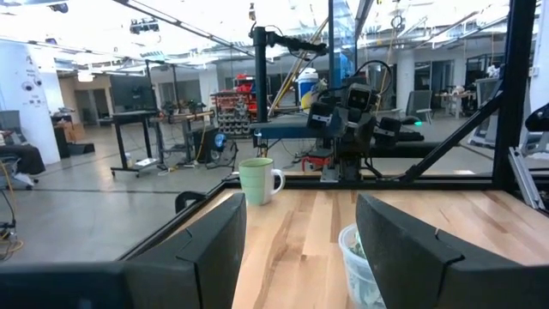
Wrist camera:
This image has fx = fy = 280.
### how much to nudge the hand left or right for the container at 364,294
Right by 8.8 cm.

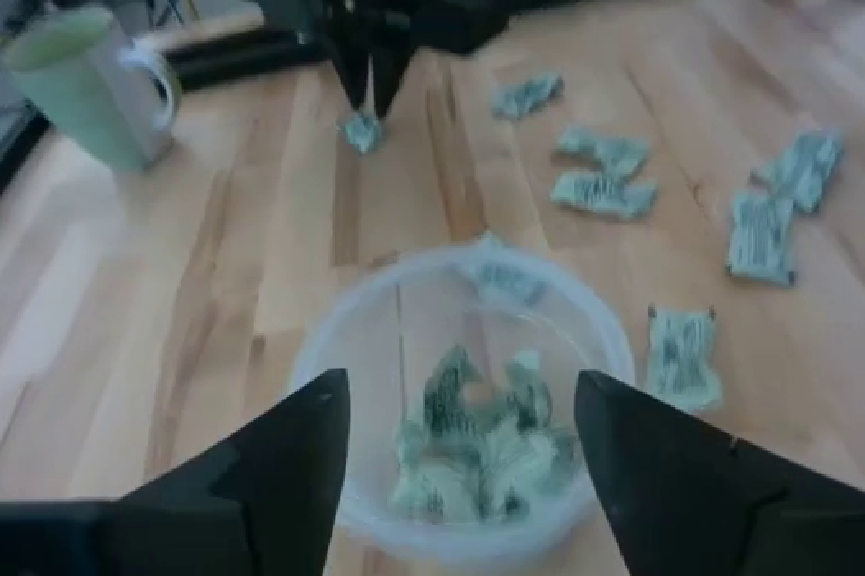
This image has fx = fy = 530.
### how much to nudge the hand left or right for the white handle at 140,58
Left by 22.1 cm.

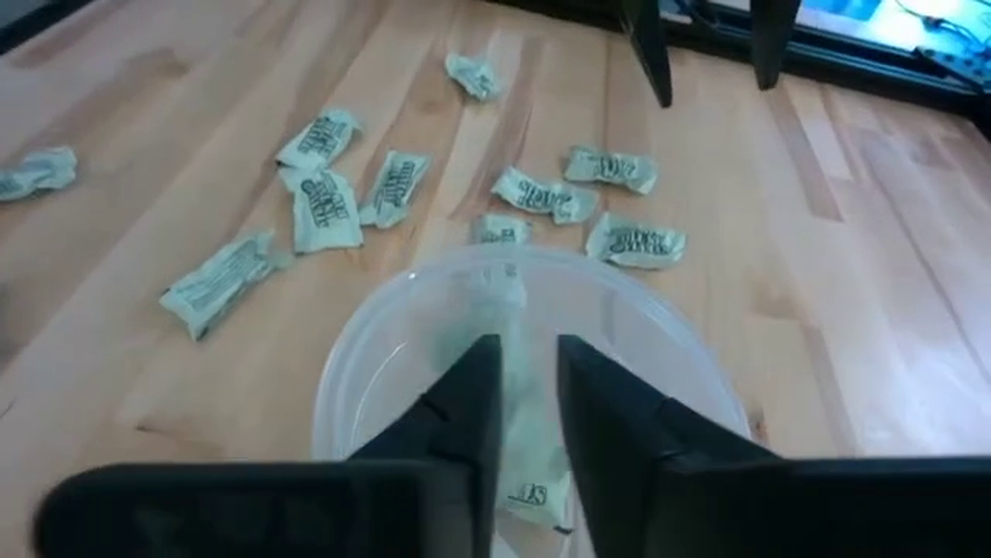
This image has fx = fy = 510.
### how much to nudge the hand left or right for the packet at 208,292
Left by 13.0 cm.

